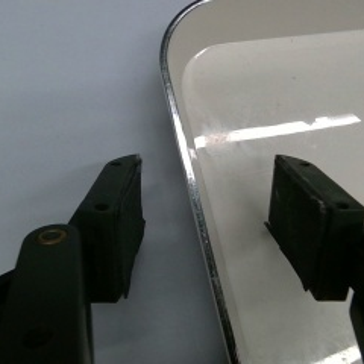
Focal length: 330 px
Is the spot at (x=362, y=206) or is the spot at (x=211, y=220) the farther one from the camera?
A: the spot at (x=362, y=206)
B: the spot at (x=211, y=220)
B
Is the small shiny metal tray seen at (x=358, y=152) or is the spot at (x=246, y=332) the farther one from the camera?
A: the small shiny metal tray seen at (x=358, y=152)
B: the spot at (x=246, y=332)
A
Is the spot at (x=90, y=257) or is the spot at (x=267, y=113) the farther one from the camera?
A: the spot at (x=90, y=257)
B: the spot at (x=267, y=113)
B
What's the straight distance from the small shiny metal tray seen at (x=358, y=152) over to the spot at (x=90, y=257)?
A: 277 mm
B: 107 mm
C: 172 mm
D: 67 mm
B
